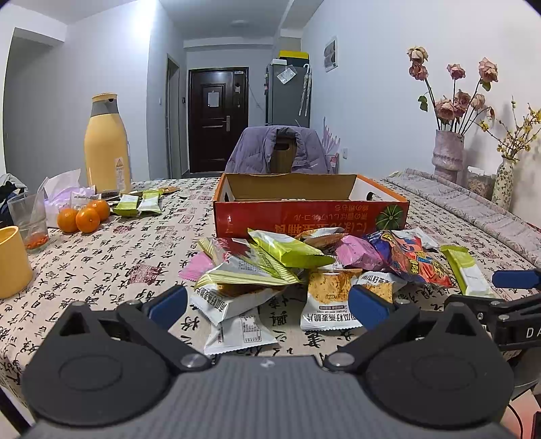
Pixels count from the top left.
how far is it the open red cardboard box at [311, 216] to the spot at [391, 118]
53.0 inches.
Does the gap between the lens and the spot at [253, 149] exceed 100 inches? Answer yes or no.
No.
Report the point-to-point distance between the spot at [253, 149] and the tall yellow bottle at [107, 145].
35.2 inches.
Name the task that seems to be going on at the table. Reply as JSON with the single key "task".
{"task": "packing or unpacking packaged items at a box"}
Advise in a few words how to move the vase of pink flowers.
Grip the vase, keep it upright
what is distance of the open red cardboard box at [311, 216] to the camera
14.6 inches.
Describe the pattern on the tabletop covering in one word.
Speckled
